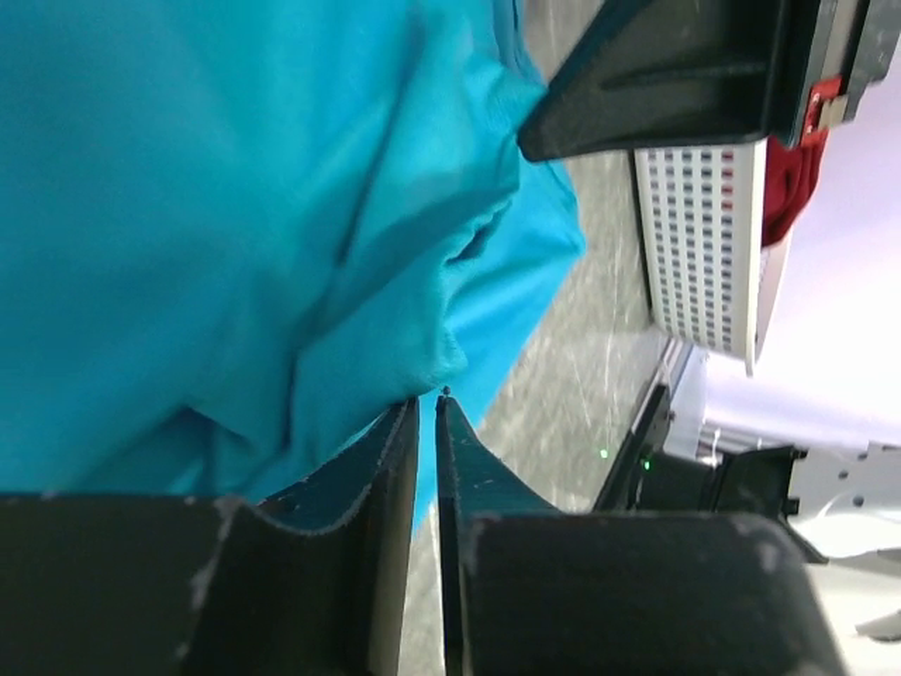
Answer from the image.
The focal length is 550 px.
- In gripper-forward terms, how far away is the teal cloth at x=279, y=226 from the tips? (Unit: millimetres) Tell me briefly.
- 34 mm.
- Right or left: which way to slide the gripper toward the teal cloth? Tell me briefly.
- Left for the teal cloth.
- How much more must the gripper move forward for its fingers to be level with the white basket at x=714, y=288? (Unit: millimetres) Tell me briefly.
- Something like 213 mm.
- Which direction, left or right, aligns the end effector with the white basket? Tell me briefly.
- I'm going with right.
